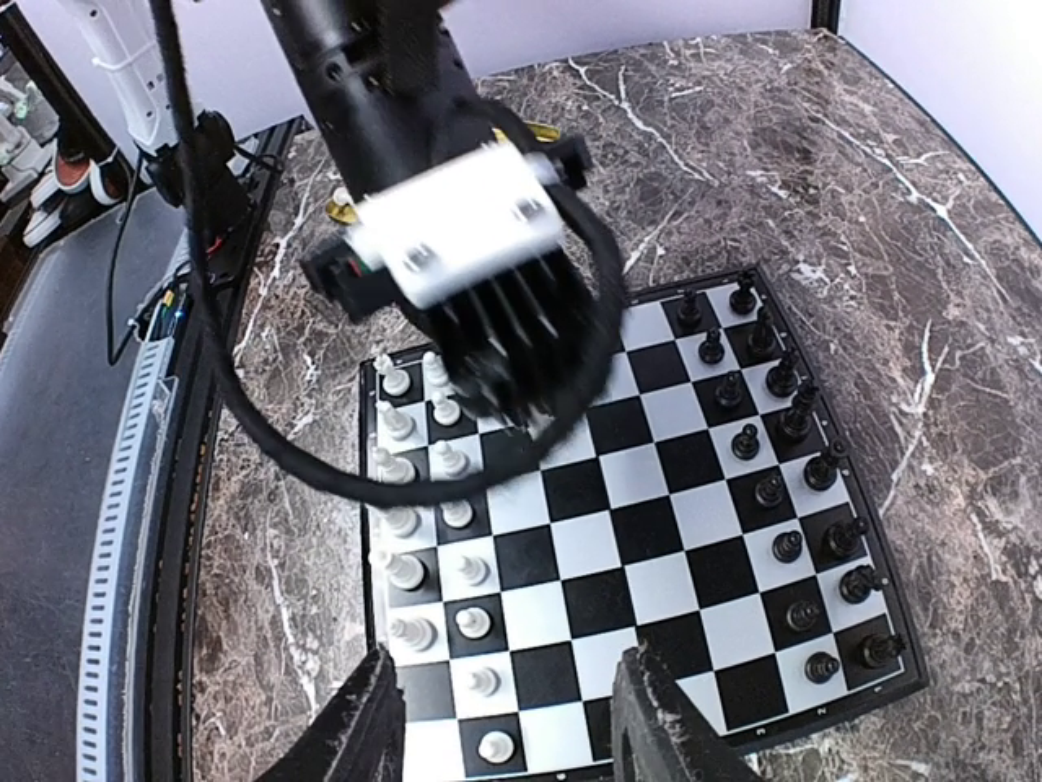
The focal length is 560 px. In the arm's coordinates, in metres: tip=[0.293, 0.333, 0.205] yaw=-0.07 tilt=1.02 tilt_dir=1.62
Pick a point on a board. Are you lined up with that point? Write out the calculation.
Board: pixel (635, 541)
Where the gripper would land, going straight down: (581, 694)
Error right in the image ≈ 0.032 m
Error up in the image ≈ 0.075 m
Image right, in the arm's axes = (cos(yaw), sin(yaw)) = (cos(-0.07), sin(-0.07)) = (0.998, -0.070)
Image up, in the arm's axes = (-sin(yaw), cos(yaw)) = (0.070, 0.998)
Move = error right × image right + error up × image up = 0.032 × (0.998, -0.070) + 0.075 × (0.070, 0.998) = (0.037, 0.073) m
Goal = tip + move = (0.293, 0.333) + (0.037, 0.073) = (0.330, 0.406) m
Length of the move = √(0.037² + 0.073²) = 0.082 m
Lined up (within 0.02 m)? 0.082 ≥ 0.02, so no
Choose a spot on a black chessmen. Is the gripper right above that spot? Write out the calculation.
Black chessmen: pixel (746, 440)
Where the gripper would land, going straight down: (581, 694)
Error right in the image ≈ 0.095 m
Error up in the image ≈ 0.117 m
Image right, in the arm's axes = (cos(yaw), sin(yaw)) = (cos(-0.07), sin(-0.07)) = (0.998, -0.070)
Image up, in the arm's axes = (-sin(yaw), cos(yaw)) = (0.070, 0.998)
Move = error right × image right + error up × image up = 0.095 × (0.998, -0.070) + 0.117 × (0.070, 0.998) = (0.103, 0.110) m
Goal = tip + move = (0.293, 0.333) + (0.103, 0.110) = (0.396, 0.443) m
Length of the move = √(0.103² + 0.110²) = 0.151 m
Lined up (within 0.02 m)? 0.151 ≥ 0.02, so no
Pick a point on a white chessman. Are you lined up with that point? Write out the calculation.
White chessman: pixel (399, 465)
Where the gripper would land, going straight down: (581, 694)
Error right in the image ≈ -0.100 m
Error up in the image ≈ 0.132 m
Image right, in the arm's axes = (cos(yaw), sin(yaw)) = (cos(-0.07), sin(-0.07)) = (0.998, -0.070)
Image up, in the arm's axes = (-sin(yaw), cos(yaw)) = (0.070, 0.998)
Move = error right × image right + error up × image up = -0.100 × (0.998, -0.070) + 0.132 × (0.070, 0.998) = (-0.091, 0.139) m
Goal = tip + move = (0.293, 0.333) + (-0.091, 0.139) = (0.202, 0.472) m
Length of the move = √((-0.091)² + 0.139²) = 0.166 m
Lined up (within 0.02 m)? 0.166 ≥ 0.02, so no
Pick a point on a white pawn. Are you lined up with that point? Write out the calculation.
White pawn: pixel (396, 378)
Where the gripper would land, going straight down: (581, 694)
Error right in the image ≈ -0.104 m
Error up in the image ≈ 0.189 m
Image right, in the arm's axes = (cos(yaw), sin(yaw)) = (cos(-0.07), sin(-0.07)) = (0.998, -0.070)
Image up, in the arm's axes = (-sin(yaw), cos(yaw)) = (0.070, 0.998)
Move = error right × image right + error up × image up = -0.104 × (0.998, -0.070) + 0.189 × (0.070, 0.998) = (-0.091, 0.196) m
Goal = tip + move = (0.293, 0.333) + (-0.091, 0.196) = (0.202, 0.529) m
Length of the move = √((-0.091)² + 0.196²) = 0.216 m
Lined up (within 0.02 m)? 0.216 ≥ 0.02, so no
